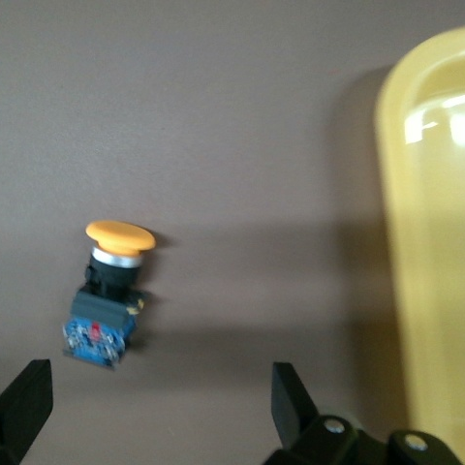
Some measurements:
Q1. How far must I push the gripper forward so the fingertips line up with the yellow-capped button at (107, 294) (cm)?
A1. 5 cm or so.

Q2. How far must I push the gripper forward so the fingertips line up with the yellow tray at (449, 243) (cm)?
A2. 5 cm or so.

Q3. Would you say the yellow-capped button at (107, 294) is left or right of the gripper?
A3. Confirmed: left.

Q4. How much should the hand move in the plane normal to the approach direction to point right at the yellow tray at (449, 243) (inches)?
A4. It's 6 in right and 2 in up.

